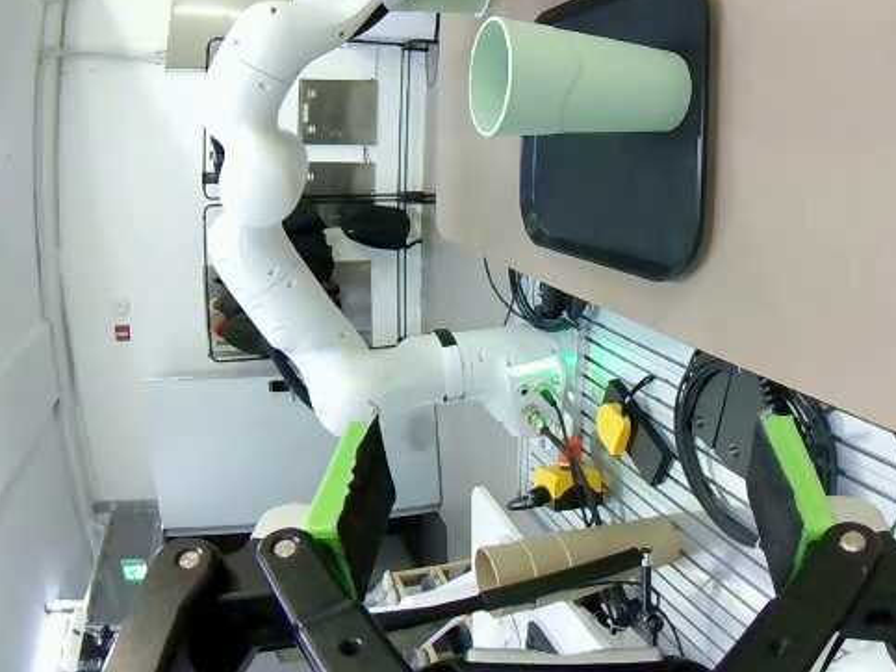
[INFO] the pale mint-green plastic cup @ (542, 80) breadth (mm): 73
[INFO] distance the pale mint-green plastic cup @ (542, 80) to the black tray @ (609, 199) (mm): 210
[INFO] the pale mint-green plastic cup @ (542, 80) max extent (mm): 171
